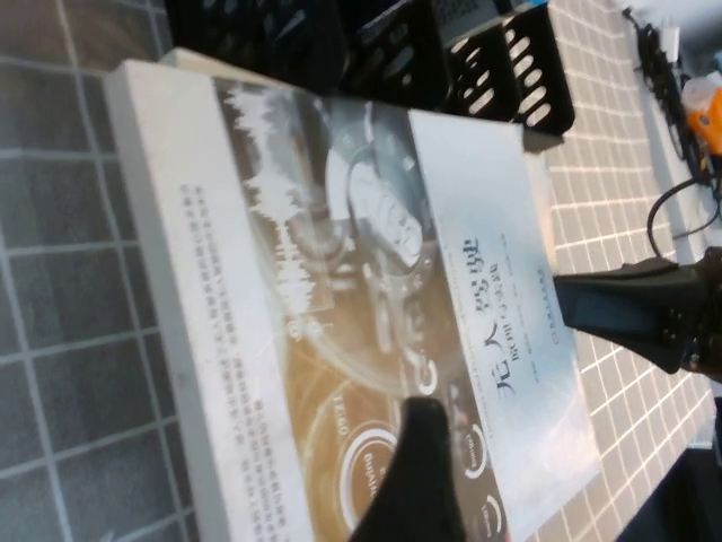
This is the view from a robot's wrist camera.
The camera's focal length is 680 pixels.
The camera sees the spot at pixel (x=24, y=201) at a depth of 11 inches.
From where the picture was taken, the spot at pixel (x=501, y=351) is about 13 inches away.
From where the picture was taken, the spot at pixel (x=367, y=261) is about 10 inches away.
Of the spot at pixel (x=612, y=185) and the spot at pixel (x=64, y=260), the more remote from the camera is the spot at pixel (x=612, y=185).
